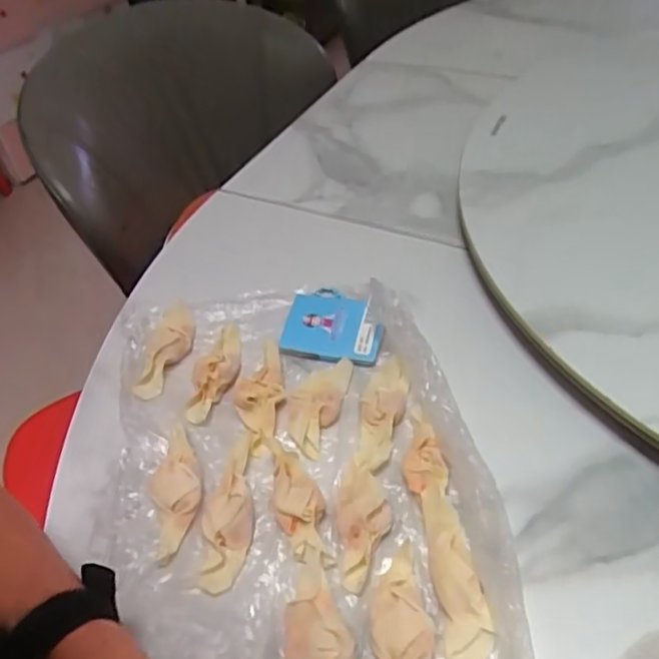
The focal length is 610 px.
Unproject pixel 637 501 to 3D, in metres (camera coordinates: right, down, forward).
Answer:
(0.185, 0.103, 0.364)

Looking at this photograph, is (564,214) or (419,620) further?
(564,214)

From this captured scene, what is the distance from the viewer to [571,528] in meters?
0.356

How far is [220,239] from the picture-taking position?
0.747m

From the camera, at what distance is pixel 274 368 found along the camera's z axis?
1.476 feet

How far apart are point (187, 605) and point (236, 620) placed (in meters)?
0.031

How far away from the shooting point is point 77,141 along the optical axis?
77.8cm

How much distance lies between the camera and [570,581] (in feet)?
1.101

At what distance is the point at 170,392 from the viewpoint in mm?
452

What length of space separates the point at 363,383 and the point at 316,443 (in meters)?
0.061

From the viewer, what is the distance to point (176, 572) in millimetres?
358

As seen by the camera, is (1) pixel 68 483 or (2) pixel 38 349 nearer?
(1) pixel 68 483

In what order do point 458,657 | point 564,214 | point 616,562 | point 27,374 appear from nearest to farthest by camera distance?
point 458,657, point 616,562, point 564,214, point 27,374

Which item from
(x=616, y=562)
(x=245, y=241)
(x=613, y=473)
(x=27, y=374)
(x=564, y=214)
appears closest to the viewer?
(x=616, y=562)

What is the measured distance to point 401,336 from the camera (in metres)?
0.427

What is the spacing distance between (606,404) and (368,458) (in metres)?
0.155

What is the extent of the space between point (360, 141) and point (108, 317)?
4.709 feet

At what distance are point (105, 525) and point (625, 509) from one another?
1.047 feet

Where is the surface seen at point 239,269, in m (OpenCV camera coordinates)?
(-0.115, -0.076, 0.775)

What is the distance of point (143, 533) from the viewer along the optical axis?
1.237ft

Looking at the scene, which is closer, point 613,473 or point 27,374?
point 613,473

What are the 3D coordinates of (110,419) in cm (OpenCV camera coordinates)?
(-15.7, 6.4, 43.5)

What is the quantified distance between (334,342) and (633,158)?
33.5 cm
